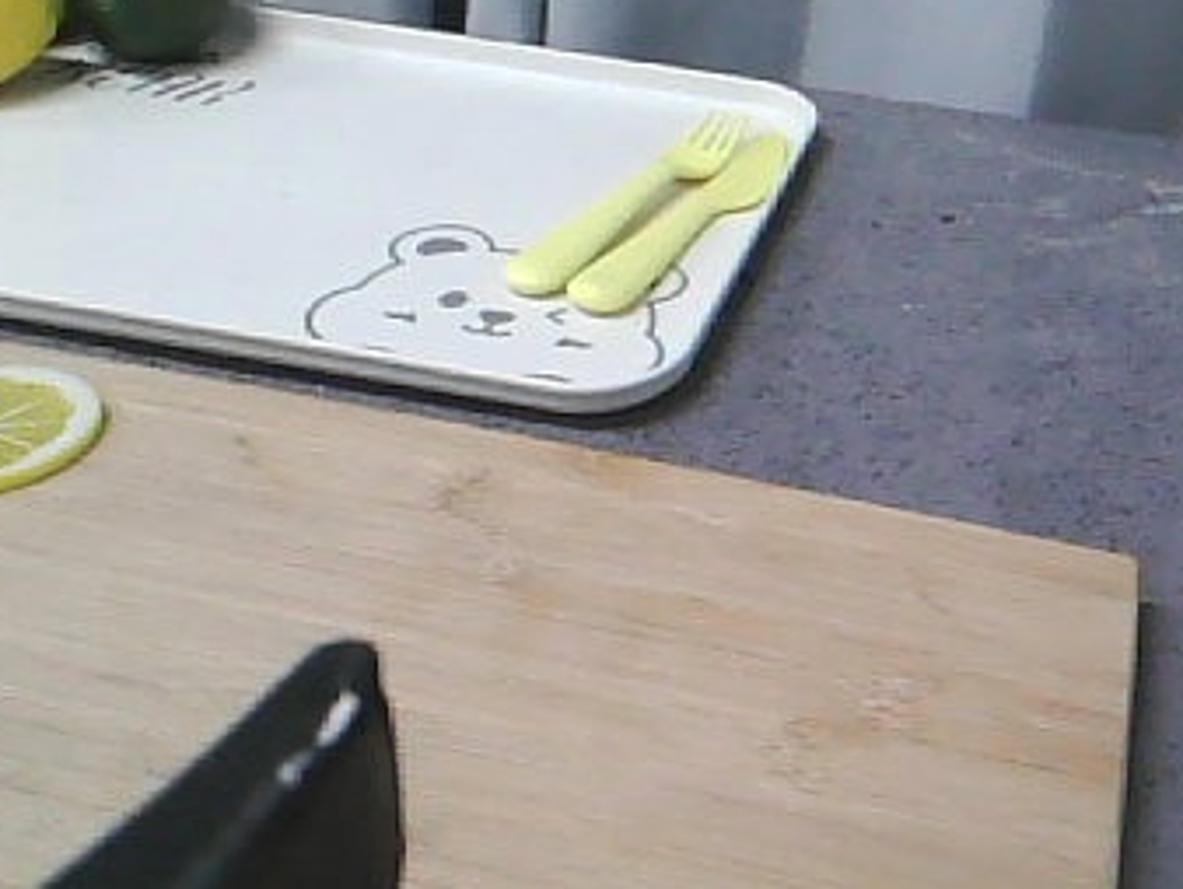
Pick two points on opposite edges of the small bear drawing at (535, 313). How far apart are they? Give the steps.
True size ≈ 10.3 cm
Edges: (364, 277), (658, 339)
Size in the image = √((658 − 364)² + (339 − 277)²) = 300 px
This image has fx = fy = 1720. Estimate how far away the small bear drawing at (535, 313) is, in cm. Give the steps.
Depth = focal length × true size ÷ size in the image = 1720 × 10.3 ÷ 300 = 59.1 cm
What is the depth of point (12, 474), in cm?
43.1
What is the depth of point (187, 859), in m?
0.09
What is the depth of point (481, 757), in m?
0.36
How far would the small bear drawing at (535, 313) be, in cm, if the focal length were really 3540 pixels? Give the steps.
Depth = focal length × true size ÷ size in the image = 3540 × 10.3 ÷ 300 = 121.5 cm
